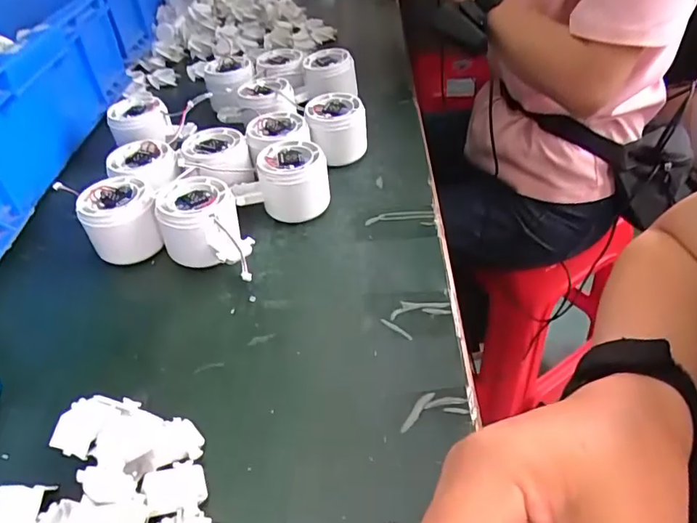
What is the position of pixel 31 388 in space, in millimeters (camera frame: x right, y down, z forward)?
(-205, 82, 328)

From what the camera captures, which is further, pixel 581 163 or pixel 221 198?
pixel 581 163

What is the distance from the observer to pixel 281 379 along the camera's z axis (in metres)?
0.319

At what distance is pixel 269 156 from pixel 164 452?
24.6 cm

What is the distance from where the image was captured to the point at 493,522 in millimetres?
155

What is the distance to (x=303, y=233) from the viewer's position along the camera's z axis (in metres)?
0.425

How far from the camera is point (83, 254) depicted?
40.6 centimetres

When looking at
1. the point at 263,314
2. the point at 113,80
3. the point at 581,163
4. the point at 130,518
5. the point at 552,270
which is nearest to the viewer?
the point at 130,518

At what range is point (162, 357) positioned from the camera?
0.337m

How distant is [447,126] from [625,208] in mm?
334

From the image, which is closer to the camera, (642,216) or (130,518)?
(130,518)

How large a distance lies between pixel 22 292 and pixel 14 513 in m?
0.199

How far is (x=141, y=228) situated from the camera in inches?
15.70

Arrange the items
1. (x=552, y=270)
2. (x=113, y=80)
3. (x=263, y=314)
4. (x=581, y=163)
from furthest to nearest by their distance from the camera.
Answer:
(x=552, y=270) → (x=581, y=163) → (x=113, y=80) → (x=263, y=314)

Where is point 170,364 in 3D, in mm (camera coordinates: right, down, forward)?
(-116, 67, 332)

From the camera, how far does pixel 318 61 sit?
56.8cm

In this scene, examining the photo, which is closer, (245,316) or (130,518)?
(130,518)

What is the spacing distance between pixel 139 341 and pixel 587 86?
55.1 centimetres

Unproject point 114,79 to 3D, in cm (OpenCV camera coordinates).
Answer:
(-28.4, -22.1, 61.5)

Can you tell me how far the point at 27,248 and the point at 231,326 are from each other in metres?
0.212

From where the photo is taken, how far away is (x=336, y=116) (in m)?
0.470

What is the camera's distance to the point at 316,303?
0.364 m

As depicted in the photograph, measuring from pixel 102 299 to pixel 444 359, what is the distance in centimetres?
25.6
